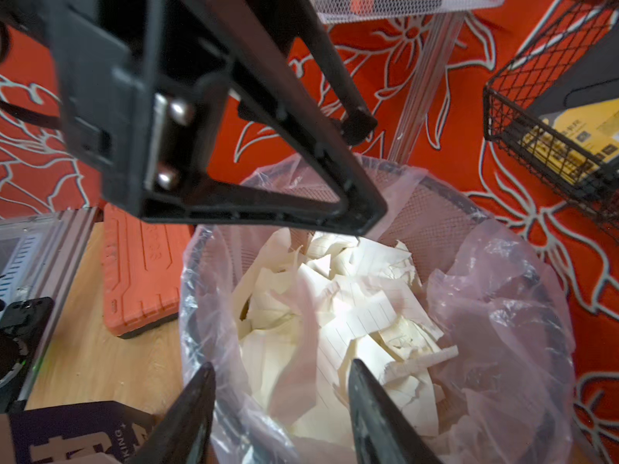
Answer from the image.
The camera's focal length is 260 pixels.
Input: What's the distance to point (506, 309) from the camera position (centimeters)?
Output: Seen from the camera, point (506, 309) lies at a depth of 17.8 cm.
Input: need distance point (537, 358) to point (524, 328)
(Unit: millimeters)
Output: The distance of point (537, 358) from point (524, 328) is about 16 mm.
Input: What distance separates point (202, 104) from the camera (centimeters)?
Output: The distance between the lens and point (202, 104) is 6.1 cm.
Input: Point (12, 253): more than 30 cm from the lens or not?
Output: yes
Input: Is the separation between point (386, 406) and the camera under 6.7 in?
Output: yes
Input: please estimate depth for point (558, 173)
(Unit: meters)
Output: In this image, the depth of point (558, 173) is roughly 0.235 m.
